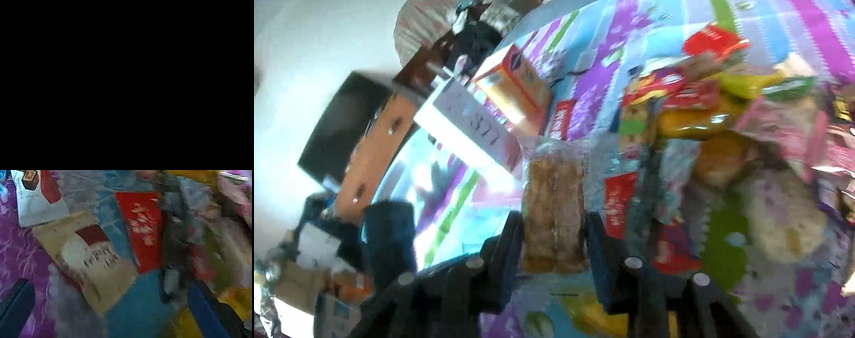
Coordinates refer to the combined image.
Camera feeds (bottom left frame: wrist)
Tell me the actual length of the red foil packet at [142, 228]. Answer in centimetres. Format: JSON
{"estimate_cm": 7.9}
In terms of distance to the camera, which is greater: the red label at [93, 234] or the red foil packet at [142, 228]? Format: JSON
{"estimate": "red foil packet"}
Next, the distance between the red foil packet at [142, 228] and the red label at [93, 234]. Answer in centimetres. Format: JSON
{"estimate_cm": 5.1}
